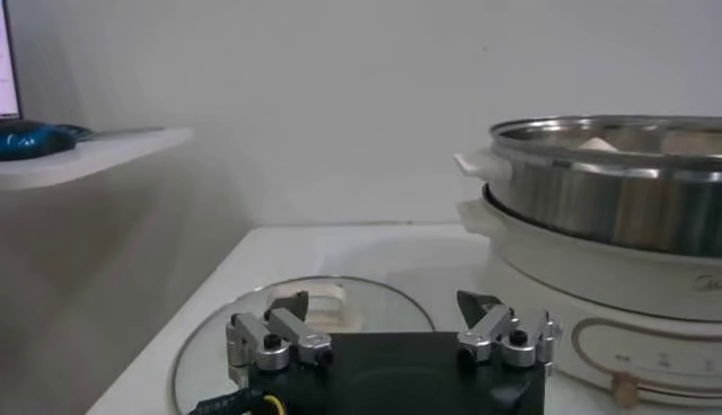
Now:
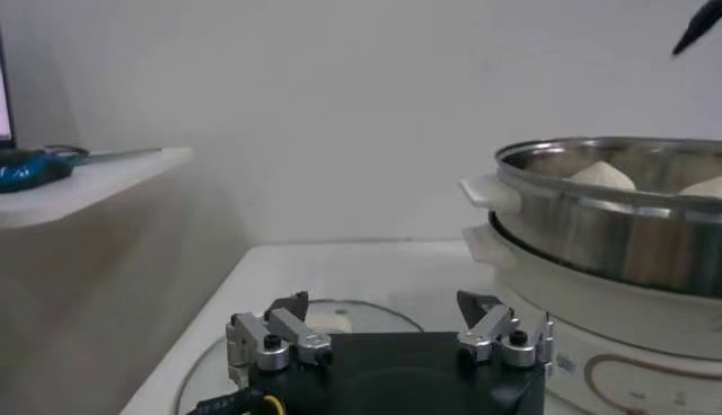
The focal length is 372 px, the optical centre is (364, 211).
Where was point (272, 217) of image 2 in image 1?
[271, 199]
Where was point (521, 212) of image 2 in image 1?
[513, 179]
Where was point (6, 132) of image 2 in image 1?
[14, 111]
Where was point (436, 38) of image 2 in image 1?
[434, 21]
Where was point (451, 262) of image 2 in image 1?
[448, 243]
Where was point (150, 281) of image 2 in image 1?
[151, 263]
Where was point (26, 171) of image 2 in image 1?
[31, 141]
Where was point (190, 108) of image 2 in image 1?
[190, 90]
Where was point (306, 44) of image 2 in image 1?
[306, 26]
